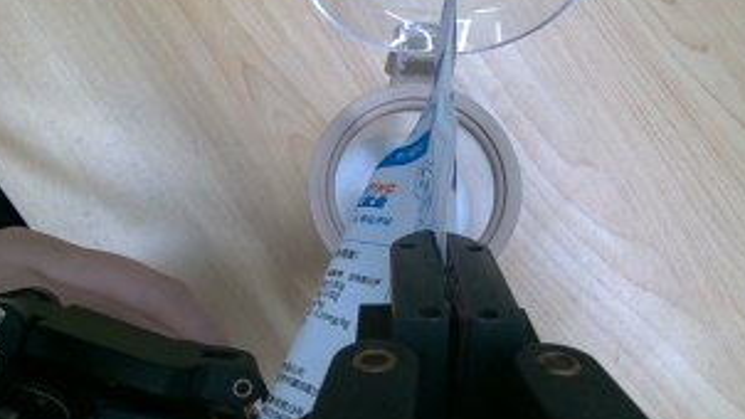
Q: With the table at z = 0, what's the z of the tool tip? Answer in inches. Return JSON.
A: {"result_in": 6.9}
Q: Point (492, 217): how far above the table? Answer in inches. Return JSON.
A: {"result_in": 3.7}
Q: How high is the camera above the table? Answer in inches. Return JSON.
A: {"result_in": 11.3}
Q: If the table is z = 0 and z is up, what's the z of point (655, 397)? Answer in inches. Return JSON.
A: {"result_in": 0.0}
